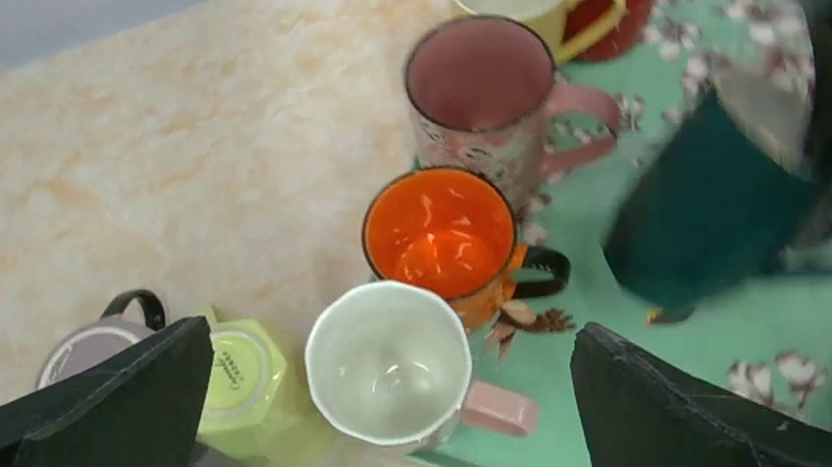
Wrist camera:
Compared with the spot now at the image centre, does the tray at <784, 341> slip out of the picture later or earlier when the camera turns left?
earlier
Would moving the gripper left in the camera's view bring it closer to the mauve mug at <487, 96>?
no
